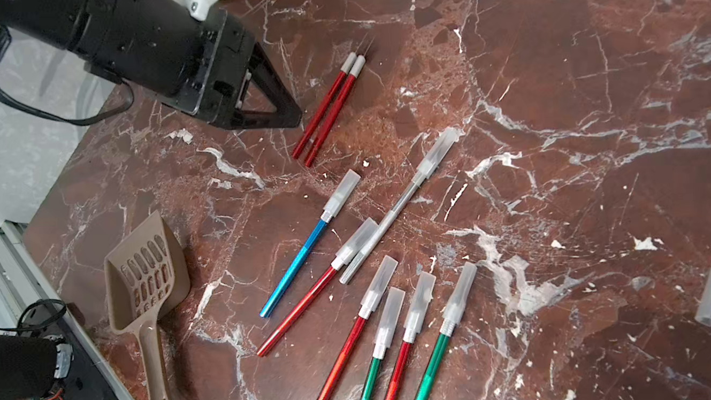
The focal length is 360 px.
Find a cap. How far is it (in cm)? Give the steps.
Location: (456, 304)
Edges: (444, 333), (472, 263)
Span in pixels = √((472 − 444)² + (333 − 263)²) = 75 px
Actual span ≈ 4.9 cm
Distance = focal length × actual span ÷ span in pixels = 360 × 4.9 ÷ 75 = 23.5 cm
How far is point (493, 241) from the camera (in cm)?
25.9
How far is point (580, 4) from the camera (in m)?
0.29
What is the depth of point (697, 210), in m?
0.22
